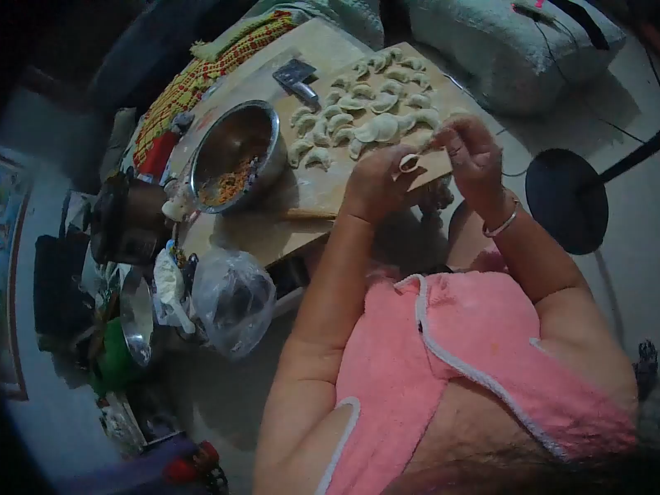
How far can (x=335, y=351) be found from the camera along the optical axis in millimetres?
283

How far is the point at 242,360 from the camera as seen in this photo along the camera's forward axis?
1.752 ft

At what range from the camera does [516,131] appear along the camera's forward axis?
739 mm

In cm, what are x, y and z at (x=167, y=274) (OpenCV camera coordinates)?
(-47.6, 7.1, 62.5)

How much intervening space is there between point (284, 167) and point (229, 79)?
647 millimetres

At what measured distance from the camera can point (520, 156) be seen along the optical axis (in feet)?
2.478

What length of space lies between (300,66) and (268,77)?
145 mm

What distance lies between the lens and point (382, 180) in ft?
0.997

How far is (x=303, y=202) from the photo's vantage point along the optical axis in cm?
49.3

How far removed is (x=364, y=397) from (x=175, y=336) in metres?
0.641

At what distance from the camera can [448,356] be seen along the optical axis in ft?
0.582

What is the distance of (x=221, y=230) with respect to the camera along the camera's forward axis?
56.0 cm

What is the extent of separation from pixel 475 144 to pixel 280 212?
0.386m

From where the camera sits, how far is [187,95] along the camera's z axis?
977 millimetres

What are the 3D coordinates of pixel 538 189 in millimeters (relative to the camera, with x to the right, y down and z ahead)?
(766, -229, 693)

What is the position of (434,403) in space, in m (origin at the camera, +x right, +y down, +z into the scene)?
(0.081, 0.128, 0.166)

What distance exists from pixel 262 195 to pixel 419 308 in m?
0.387
